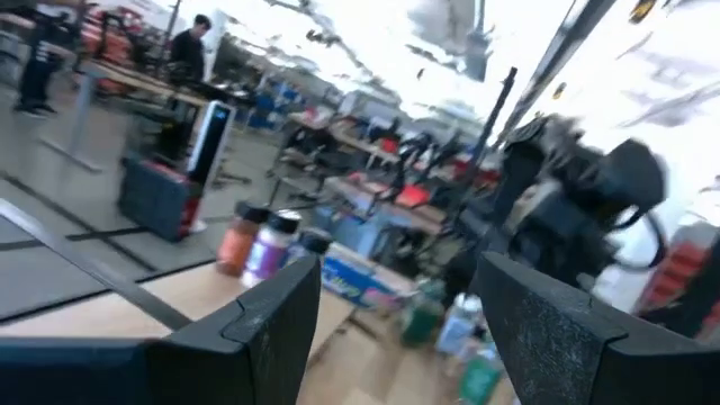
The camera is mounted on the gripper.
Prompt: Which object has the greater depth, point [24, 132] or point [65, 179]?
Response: Point [24, 132] is farther.

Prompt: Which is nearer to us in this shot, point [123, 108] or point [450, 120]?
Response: Point [123, 108] is closest.

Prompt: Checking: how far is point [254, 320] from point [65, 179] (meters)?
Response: My estimate is 3.3 metres.

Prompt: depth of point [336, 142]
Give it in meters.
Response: Close to 4.2 metres.

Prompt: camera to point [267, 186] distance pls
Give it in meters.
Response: 4.2 metres, roughly.

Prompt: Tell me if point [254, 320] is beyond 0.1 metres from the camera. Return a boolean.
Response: False

